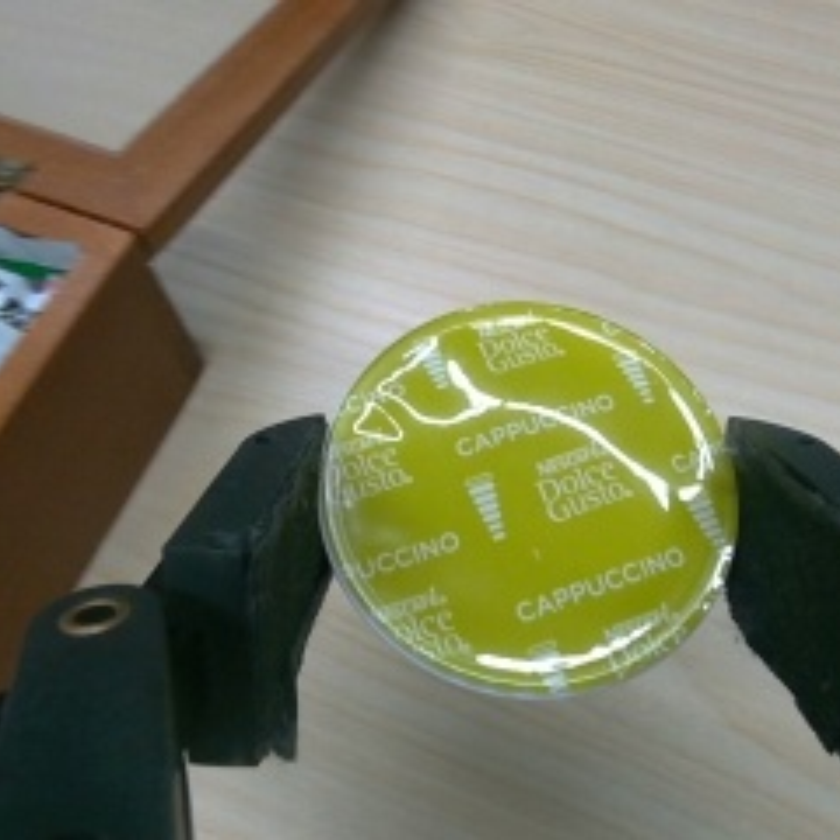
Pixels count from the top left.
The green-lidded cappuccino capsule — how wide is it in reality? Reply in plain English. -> I'd put it at 4.5cm.
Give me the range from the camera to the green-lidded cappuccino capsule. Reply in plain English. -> Somewhere near 8.0cm.
